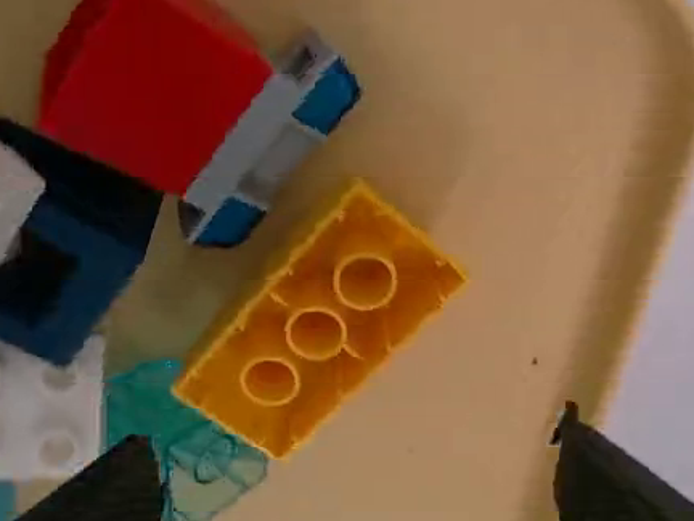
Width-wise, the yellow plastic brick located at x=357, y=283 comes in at 32 millimeters.
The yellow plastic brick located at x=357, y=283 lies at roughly 134 millimeters from the camera.
